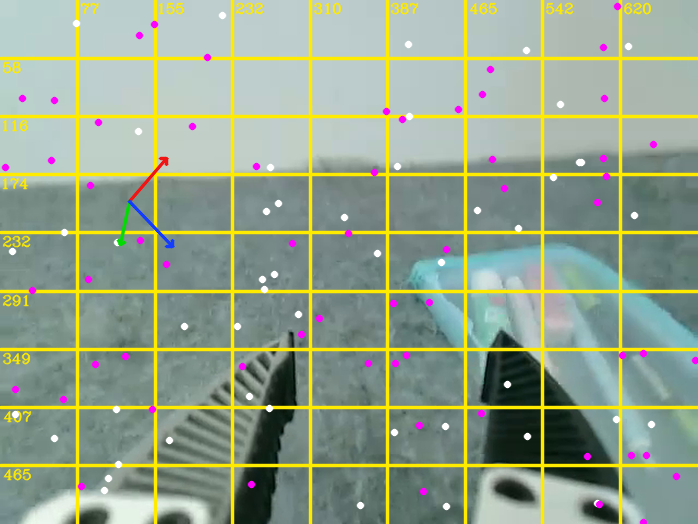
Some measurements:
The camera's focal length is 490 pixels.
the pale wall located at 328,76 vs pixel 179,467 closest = pixel 179,467
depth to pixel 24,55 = 38.2 cm
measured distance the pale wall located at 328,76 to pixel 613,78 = 25.0 cm
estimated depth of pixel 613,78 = 43.5 cm
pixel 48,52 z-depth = 38.4 cm
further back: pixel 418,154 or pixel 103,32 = pixel 418,154
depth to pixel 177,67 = 40.1 cm
